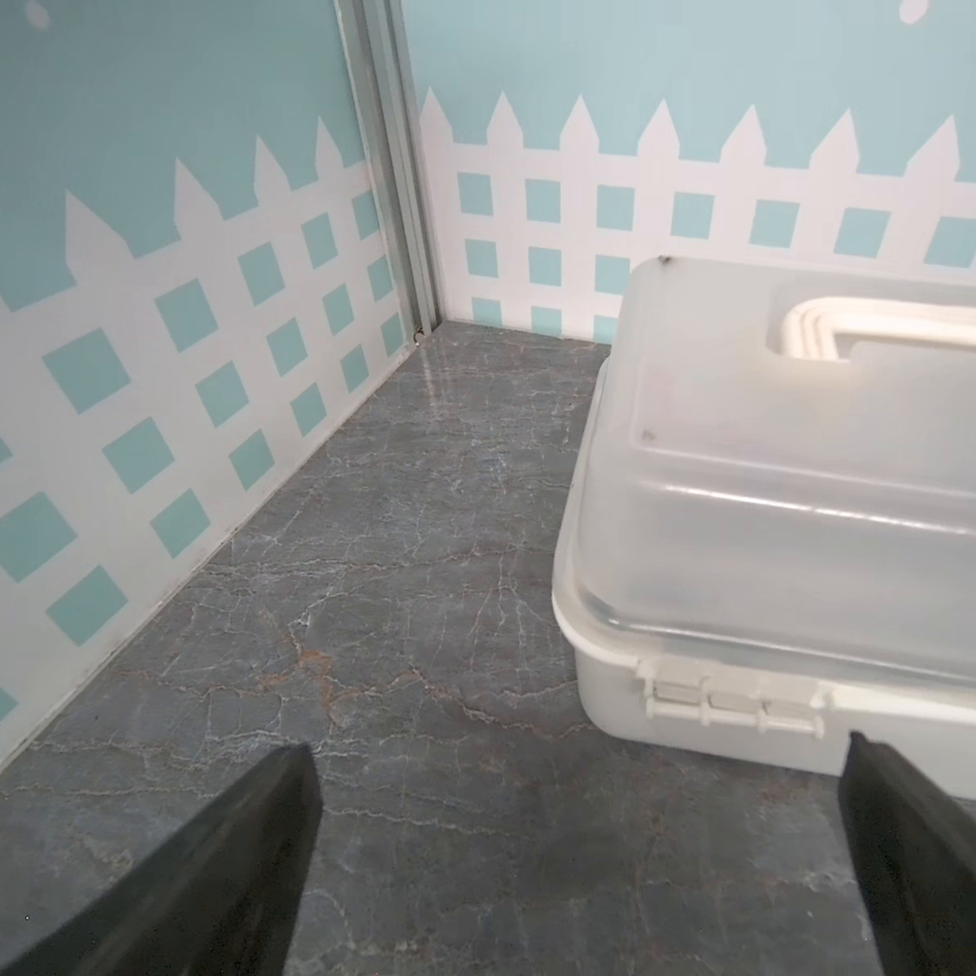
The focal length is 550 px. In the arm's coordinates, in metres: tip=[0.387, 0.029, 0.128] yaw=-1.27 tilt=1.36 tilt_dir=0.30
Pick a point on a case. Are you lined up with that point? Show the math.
Case: at (961, 525)
Spot straight below the gripper: (572, 961)
Error right in the image ≈ 0.093 m
Error up in the image ≈ 0.052 m
Image right, in the arm's axes = (cos(yaw), sin(yaw)) = (cos(-1.27), sin(-1.27)) = (0.296, -0.955)
Image up, in the arm's axes = (-sin(yaw), cos(yaw)) = (0.955, 0.296)
Move = error right · image right + error up · image up = 0.093 · (0.296, -0.955) + 0.052 · (0.955, 0.296) = (0.077, -0.073) m
New position = tip + move = (0.387, 0.029) + (0.077, -0.073) = (0.464, -0.044) m
Distance to move = √(0.077² + (-0.073)²) = 0.106 m
Lined up (within 0.02 m)? 0.106 ≥ 0.02, so no
